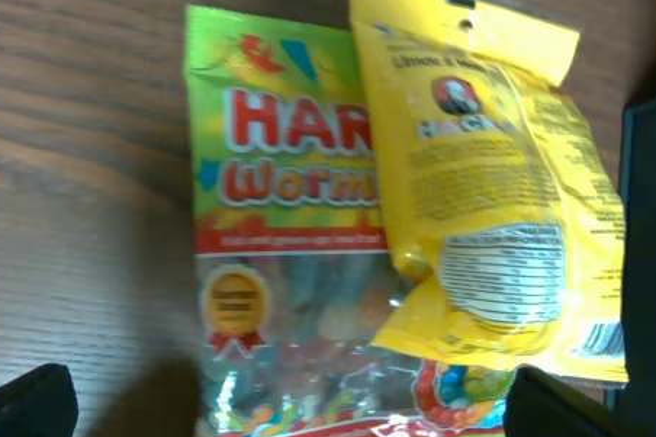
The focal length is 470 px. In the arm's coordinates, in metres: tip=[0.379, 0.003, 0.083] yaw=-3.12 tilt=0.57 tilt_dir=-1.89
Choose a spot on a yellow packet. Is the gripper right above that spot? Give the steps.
Yellow packet: at (501, 202)
Going straight down, the gripper lands at: (242, 339)
Error right in the picture ≈ 0.075 m
Error up in the picture ≈ 0.045 m
Picture right, in the arm's axes = (cos(yaw), sin(yaw)) = (cos(-3.12), sin(-3.12)) = (-1.000, -0.022)
Picture up, in the arm's axes = (-sin(yaw), cos(yaw)) = (0.022, -1.000)
Move = error right * picture right + error up * picture up = 0.075 * (-1.000, -0.022) + 0.045 * (0.022, -1.000) = (-0.074, -0.047) m
New position = tip + move = (0.379, 0.003) + (-0.074, -0.047) = (0.305, -0.044) m
Distance to move = sqrt((-0.074)^2 + (-0.047)^2) = 0.088 m
Lined up (within 0.02 m)? 0.088 >= 0.02, so no
